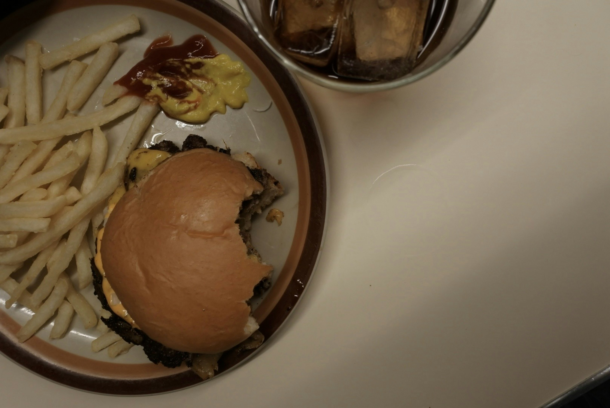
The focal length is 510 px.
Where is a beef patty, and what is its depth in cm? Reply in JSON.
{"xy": [244, 231], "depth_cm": 29.0}
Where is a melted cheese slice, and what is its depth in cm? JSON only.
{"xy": [135, 176], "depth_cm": 29.4}
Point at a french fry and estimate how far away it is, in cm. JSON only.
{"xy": [90, 42], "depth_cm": 29.9}
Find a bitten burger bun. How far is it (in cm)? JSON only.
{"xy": [185, 253], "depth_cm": 24.8}
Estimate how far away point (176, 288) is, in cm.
25.1
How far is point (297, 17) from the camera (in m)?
0.234
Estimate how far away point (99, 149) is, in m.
0.294
